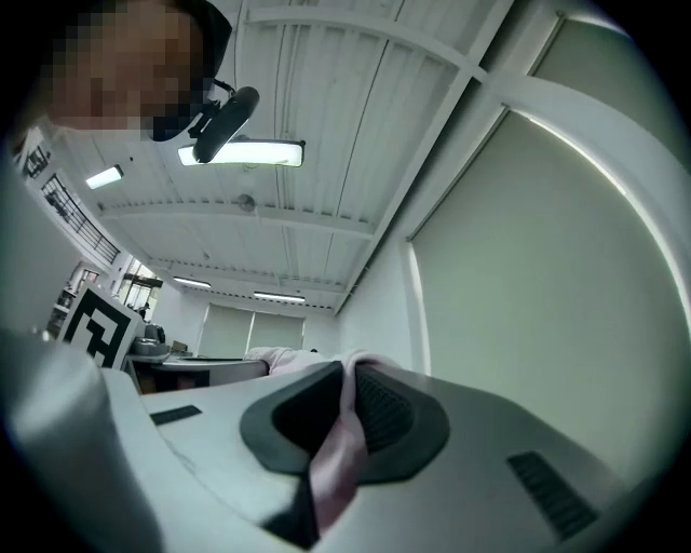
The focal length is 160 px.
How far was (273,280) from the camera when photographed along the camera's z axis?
3577 millimetres

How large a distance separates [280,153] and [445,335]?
1895 millimetres

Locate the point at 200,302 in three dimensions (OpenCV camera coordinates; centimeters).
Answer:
(-480.1, 68.9, 425.7)

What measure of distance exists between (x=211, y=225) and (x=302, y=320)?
3862 mm

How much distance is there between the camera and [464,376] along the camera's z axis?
854 mm

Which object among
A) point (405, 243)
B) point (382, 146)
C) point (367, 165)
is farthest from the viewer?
point (405, 243)

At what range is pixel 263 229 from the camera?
2235 millimetres

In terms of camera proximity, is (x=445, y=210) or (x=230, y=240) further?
(x=230, y=240)

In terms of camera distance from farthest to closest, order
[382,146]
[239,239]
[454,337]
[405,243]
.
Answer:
[239,239], [405,243], [382,146], [454,337]

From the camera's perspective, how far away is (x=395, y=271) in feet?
5.807

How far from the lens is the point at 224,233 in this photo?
7.447ft

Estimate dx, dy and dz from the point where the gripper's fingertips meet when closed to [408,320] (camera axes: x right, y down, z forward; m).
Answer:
(0.556, 0.290, 1.280)

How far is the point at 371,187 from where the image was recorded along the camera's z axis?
161.7 cm

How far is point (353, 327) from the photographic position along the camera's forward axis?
10.804 ft

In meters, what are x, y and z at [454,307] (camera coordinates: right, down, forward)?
(0.798, 0.190, 1.086)

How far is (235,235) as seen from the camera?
233.2 centimetres

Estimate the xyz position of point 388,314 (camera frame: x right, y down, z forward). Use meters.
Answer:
(0.469, 0.377, 1.815)

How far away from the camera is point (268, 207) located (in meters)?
1.876

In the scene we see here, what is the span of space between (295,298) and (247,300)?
2325mm

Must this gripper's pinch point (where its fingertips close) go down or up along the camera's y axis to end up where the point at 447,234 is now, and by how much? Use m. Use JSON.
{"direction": "up", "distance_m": 0.451}

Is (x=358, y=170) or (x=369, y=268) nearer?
(x=358, y=170)

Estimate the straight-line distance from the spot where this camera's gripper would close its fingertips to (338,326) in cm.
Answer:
538.9

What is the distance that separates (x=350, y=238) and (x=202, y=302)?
17.438 feet

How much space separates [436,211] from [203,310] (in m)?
6.348

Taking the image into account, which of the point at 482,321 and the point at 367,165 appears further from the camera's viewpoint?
the point at 367,165

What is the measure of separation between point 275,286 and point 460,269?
3.602 m

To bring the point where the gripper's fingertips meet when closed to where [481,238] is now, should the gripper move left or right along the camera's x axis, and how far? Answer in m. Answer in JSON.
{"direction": "right", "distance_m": 0.903}
